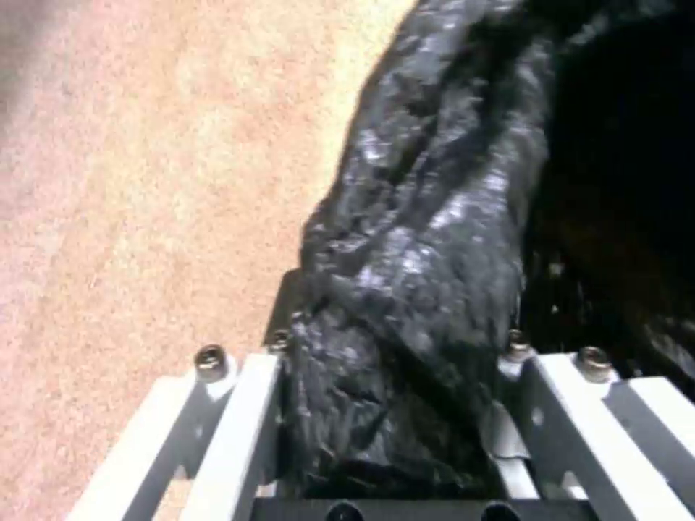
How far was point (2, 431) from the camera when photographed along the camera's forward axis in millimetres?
298

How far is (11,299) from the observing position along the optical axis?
329mm

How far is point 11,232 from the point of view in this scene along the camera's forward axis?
343 mm

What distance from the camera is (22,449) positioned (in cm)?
30.4

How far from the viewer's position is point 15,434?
0.305m

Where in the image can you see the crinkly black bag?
(413, 289)

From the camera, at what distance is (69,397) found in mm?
323
